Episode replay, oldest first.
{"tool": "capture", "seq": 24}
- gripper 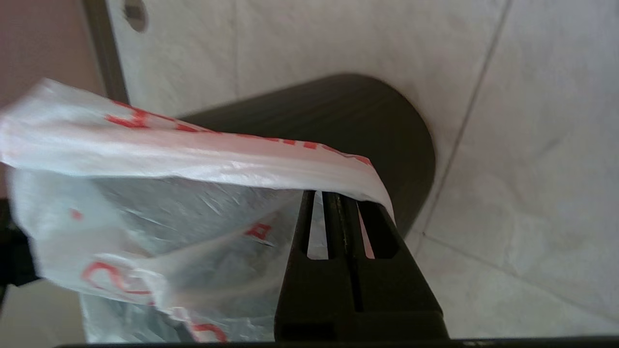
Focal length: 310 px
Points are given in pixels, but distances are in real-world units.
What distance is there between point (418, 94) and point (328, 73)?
Looks like 10.6 centimeters.
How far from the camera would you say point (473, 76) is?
Depth: 27.6 centimeters.
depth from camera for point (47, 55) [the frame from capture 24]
Somewhere near 50.9 centimeters.
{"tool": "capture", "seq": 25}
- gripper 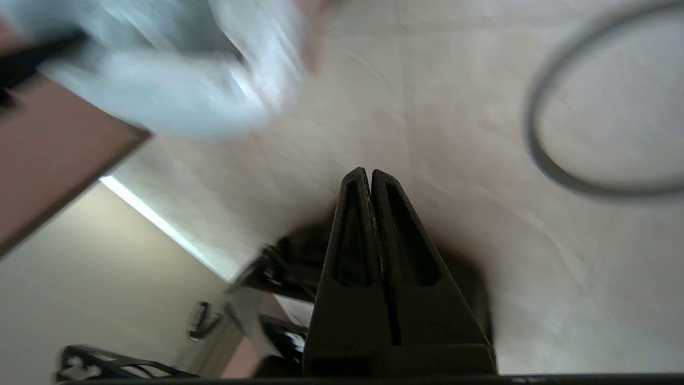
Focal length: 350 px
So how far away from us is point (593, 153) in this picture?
Depth: 45.1 centimeters.
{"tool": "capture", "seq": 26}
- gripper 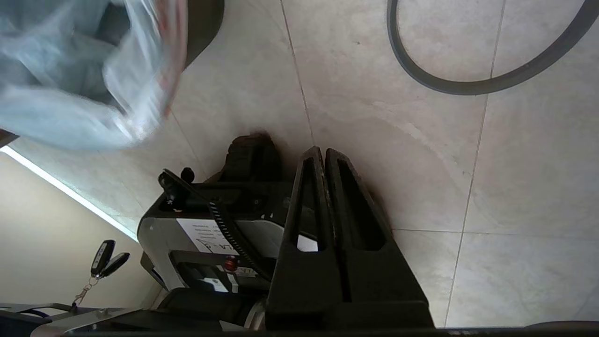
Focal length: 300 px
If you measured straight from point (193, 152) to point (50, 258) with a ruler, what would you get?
Straight line: 67.0 centimeters.
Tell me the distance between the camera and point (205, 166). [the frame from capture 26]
Estimated at 75.2 centimeters.
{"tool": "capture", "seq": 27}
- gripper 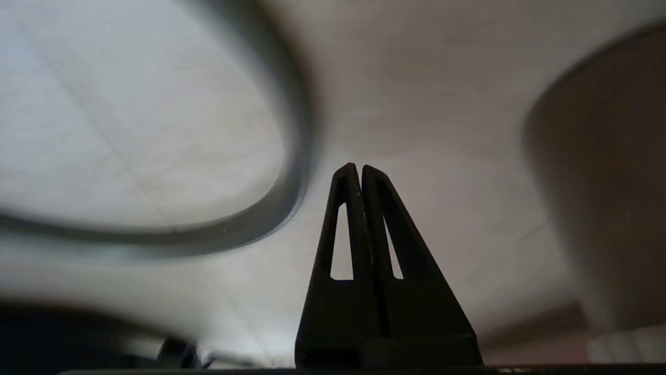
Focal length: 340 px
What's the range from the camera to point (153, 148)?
About 18.1 centimeters.
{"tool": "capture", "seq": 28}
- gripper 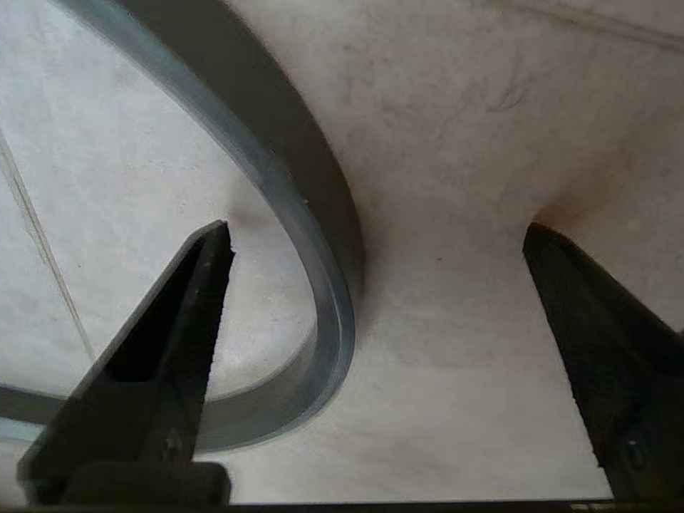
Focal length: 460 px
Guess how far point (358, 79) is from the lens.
Estimated at 11.1 centimeters.
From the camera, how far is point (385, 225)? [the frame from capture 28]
Close to 14.0 centimeters.
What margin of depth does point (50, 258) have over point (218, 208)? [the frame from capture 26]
Roughly 55.9 centimeters.
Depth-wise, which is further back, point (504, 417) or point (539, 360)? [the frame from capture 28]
Farther: point (504, 417)
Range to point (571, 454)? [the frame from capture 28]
It's 22.6 centimeters away.
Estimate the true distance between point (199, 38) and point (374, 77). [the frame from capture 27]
My estimate is 7.4 centimeters.
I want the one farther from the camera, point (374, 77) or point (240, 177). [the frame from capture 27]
Point (240, 177) is further.
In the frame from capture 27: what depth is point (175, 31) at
Approximately 12.5 centimeters.
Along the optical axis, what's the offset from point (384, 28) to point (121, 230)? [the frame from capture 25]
Point (121, 230) sits 63.4 centimeters further back.
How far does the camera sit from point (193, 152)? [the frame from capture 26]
Maybe 72.9 centimeters.
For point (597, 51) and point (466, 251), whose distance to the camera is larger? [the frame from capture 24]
Point (466, 251) is more distant.
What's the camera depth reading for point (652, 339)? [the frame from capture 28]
Around 8.2 centimeters.
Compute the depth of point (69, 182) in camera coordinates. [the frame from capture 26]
The camera is 96.4 centimeters from point (69, 182).
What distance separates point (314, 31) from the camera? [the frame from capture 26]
Its depth is about 47.4 centimeters.
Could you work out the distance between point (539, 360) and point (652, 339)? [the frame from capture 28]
9.8 centimeters
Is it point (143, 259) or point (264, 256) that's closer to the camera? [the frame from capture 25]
Point (264, 256), I think.
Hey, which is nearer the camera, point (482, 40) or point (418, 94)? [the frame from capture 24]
It looks like point (482, 40) is nearer.
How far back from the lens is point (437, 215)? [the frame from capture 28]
The depth is 13.5 centimeters.
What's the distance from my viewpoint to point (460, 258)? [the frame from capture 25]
Roughly 70.0 centimeters from the viewpoint.
